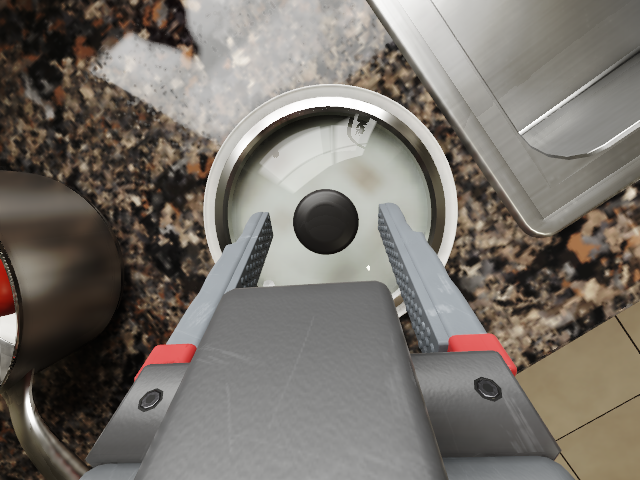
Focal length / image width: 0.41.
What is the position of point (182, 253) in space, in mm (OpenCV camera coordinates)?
(-124, 12, 249)

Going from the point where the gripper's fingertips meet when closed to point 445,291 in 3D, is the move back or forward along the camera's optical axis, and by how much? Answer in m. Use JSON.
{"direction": "back", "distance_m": 0.077}

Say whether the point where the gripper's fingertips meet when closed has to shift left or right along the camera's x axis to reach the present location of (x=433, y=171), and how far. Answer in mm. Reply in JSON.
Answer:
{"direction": "right", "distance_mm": 81}

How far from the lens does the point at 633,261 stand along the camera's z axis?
22.9 centimetres

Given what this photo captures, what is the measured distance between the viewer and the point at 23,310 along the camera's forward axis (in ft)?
0.554

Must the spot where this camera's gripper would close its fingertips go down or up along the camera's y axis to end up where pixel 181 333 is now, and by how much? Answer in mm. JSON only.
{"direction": "down", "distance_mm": 41}

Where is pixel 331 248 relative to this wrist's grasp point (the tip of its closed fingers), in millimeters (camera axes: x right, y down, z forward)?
(5, 17, 3)

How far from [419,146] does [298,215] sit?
0.107 meters

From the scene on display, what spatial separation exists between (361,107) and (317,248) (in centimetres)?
11.1

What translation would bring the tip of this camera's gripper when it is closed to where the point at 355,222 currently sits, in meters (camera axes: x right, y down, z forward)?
(0.019, 0.001, 0.000)

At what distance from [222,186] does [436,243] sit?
17.0cm

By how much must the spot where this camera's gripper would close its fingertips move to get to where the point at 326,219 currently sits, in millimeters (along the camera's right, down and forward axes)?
(1, 0, -1)

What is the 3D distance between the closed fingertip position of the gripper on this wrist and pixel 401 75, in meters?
0.144

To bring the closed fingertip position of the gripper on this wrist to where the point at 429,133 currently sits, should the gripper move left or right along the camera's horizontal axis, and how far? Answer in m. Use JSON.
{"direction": "right", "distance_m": 0.079}

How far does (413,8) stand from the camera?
21.1 cm

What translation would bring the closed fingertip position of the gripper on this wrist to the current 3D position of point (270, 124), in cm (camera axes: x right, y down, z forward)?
(-3.9, -7.4, 3.8)

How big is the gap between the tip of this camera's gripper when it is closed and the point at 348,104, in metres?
0.095

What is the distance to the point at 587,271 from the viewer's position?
0.763 ft

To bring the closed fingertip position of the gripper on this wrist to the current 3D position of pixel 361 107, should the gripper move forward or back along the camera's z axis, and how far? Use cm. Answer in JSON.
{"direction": "forward", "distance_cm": 3.3}

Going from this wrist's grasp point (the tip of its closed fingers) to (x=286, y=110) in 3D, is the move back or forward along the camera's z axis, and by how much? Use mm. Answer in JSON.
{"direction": "forward", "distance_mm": 36}
